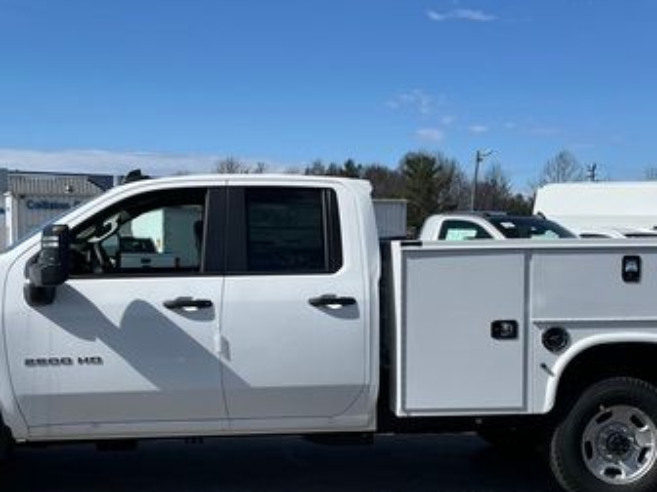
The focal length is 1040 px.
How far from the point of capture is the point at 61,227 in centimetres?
602

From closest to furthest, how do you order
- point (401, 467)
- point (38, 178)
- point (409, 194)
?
point (401, 467)
point (38, 178)
point (409, 194)

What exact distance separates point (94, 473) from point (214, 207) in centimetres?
244

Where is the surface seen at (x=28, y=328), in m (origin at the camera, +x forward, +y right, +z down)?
(6.07, -1.78, 0.49)

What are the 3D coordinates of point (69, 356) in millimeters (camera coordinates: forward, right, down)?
(6086, -1543, 656)

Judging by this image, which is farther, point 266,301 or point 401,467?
point 401,467

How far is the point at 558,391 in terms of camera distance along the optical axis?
22.1ft

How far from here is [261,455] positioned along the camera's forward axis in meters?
8.15

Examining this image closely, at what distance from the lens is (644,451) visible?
673 centimetres

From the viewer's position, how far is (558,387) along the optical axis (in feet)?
22.0

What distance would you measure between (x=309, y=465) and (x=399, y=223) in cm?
2998

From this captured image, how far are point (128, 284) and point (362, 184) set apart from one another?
64.0 inches

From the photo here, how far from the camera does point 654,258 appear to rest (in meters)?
6.62

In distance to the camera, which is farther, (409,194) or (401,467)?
(409,194)

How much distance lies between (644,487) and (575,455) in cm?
50

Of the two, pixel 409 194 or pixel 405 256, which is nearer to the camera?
pixel 405 256

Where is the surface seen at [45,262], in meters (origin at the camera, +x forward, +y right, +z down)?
(5.87, -1.61, 0.09)

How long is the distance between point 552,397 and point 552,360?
239 millimetres

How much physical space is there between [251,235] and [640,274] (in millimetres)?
2451

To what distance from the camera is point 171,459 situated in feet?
26.3

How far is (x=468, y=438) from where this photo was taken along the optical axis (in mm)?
9040

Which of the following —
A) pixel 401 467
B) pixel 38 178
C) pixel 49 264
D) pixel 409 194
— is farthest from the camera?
pixel 409 194

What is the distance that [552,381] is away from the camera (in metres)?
6.56
